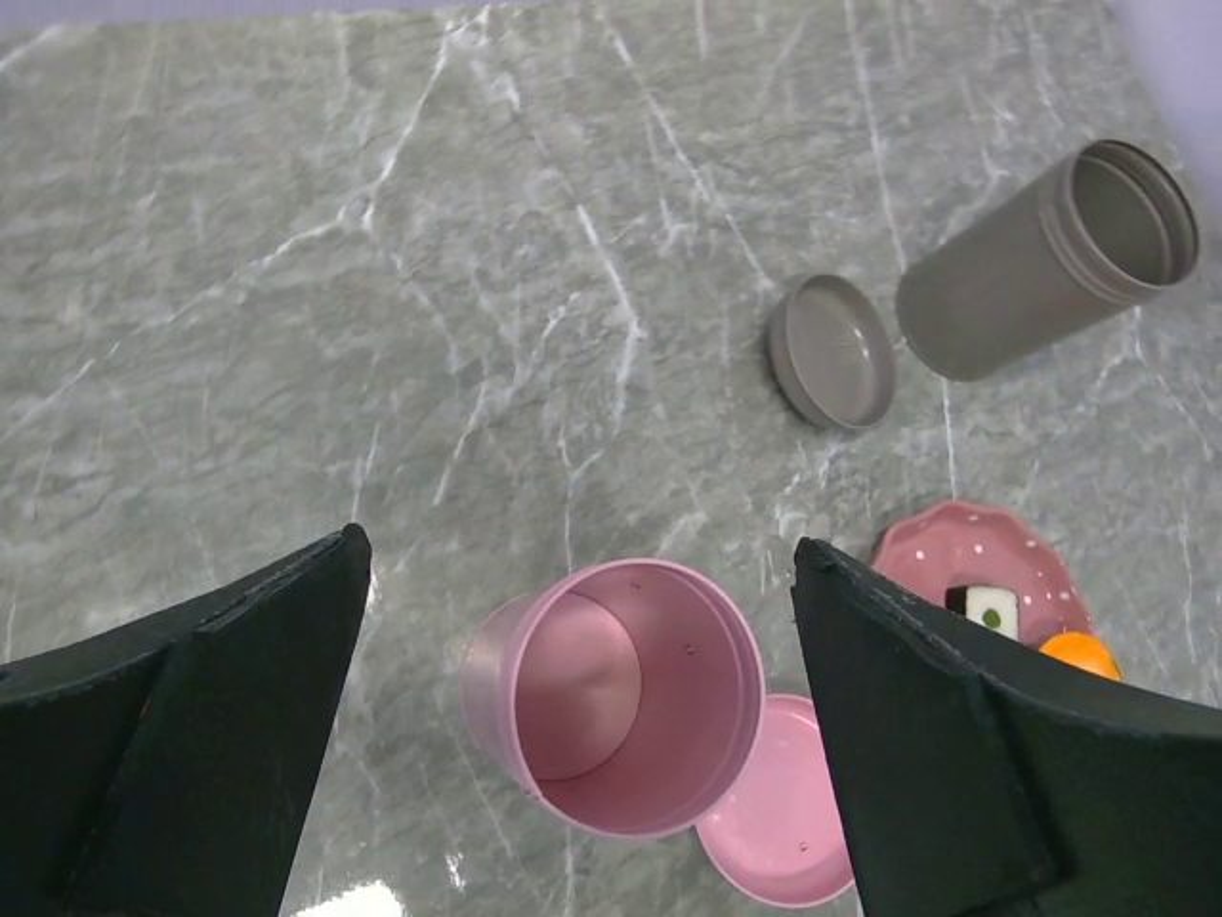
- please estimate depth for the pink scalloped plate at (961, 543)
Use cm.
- 53 cm
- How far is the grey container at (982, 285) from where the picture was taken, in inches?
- 20 in
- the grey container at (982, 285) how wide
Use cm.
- 9 cm
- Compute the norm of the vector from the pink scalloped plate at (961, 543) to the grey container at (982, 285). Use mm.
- 178 mm
